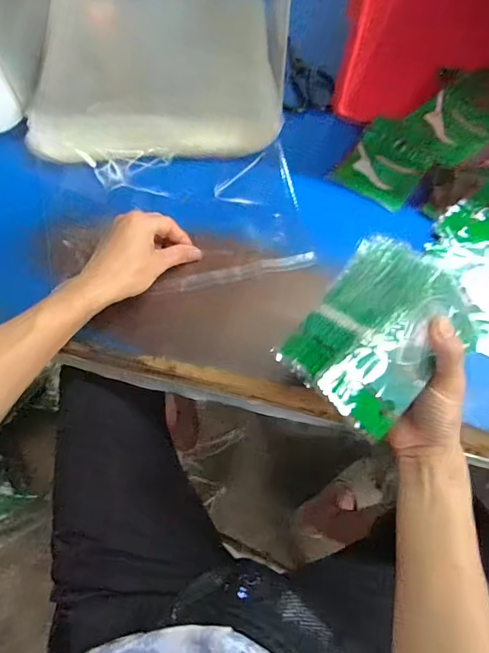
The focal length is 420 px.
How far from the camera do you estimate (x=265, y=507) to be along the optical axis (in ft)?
3.445

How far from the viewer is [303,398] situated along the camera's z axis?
1.430 feet

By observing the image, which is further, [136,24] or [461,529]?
[136,24]

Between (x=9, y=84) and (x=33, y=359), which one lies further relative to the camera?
(x=9, y=84)

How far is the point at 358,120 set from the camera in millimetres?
593

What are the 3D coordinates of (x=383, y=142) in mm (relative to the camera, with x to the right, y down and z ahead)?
(192, -254, 579)

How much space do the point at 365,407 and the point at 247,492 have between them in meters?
0.815

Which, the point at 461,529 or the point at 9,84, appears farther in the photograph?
the point at 9,84

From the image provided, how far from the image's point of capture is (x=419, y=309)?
1.076 ft

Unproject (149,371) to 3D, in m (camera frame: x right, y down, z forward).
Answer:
(-0.101, 0.048, 0.445)

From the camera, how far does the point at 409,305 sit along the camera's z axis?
1.073 feet

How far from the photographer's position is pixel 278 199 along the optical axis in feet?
1.768

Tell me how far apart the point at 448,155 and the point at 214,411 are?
0.769 m

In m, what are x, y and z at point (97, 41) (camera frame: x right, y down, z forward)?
(-0.224, -0.436, 0.643)

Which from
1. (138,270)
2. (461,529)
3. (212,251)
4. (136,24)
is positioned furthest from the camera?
(136,24)

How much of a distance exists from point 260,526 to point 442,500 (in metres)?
0.780

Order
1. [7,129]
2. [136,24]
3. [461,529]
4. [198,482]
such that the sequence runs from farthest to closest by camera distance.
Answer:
[198,482] > [136,24] > [7,129] > [461,529]

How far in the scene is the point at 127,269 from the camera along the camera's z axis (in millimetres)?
418

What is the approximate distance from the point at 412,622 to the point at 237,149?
535 mm

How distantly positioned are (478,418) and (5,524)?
1.072 metres

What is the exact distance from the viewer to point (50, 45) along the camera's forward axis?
2.007 feet

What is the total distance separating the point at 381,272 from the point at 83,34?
1.999 ft

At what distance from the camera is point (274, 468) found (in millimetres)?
1063
